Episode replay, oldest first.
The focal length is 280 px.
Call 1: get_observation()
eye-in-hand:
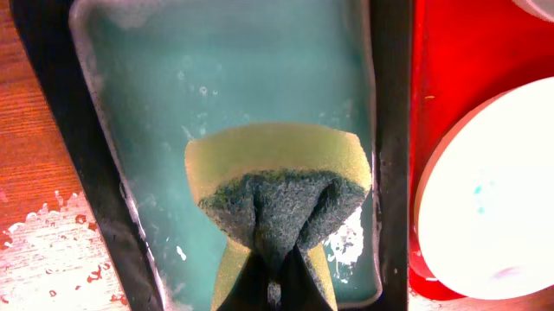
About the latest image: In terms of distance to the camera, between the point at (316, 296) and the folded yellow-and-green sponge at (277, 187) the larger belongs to the folded yellow-and-green sponge at (277, 187).
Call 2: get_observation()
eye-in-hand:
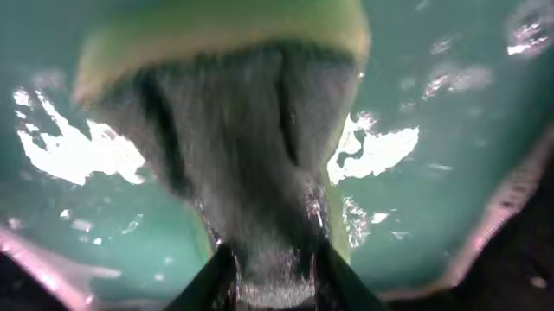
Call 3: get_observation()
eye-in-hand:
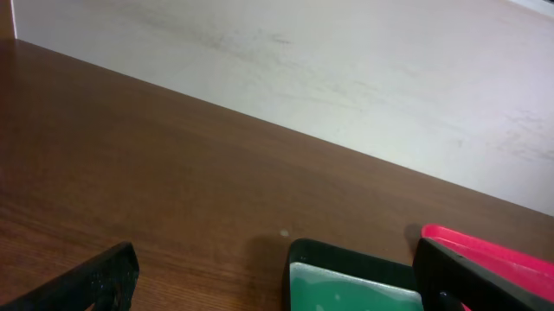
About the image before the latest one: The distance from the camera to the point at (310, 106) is 72 mm.
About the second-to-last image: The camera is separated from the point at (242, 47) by 63 mm.
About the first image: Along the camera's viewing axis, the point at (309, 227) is 95 mm out.
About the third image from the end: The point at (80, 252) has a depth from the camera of 204 mm.
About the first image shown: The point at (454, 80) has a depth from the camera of 197 mm.
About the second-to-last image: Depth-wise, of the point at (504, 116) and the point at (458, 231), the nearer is the point at (504, 116).
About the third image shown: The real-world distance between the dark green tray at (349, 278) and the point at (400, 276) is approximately 57 mm.
